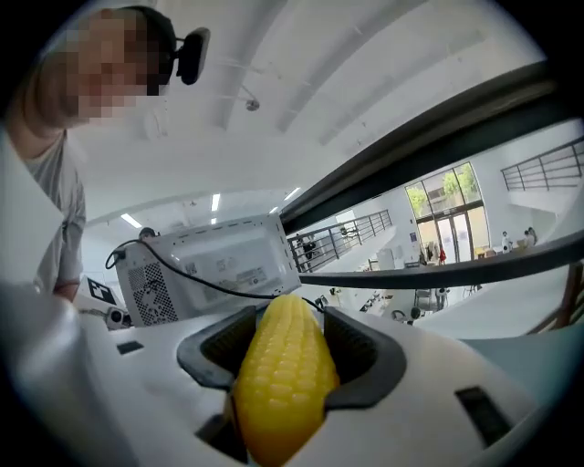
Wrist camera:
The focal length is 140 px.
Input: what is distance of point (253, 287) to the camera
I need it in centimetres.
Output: 28.3 cm
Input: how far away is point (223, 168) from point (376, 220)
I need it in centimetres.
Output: 530.1 cm
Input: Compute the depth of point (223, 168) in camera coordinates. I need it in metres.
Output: 2.071 m
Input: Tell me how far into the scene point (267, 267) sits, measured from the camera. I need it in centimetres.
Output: 31.4 cm
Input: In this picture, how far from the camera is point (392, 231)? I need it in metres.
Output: 5.015 m
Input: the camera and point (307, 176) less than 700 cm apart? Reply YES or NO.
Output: YES
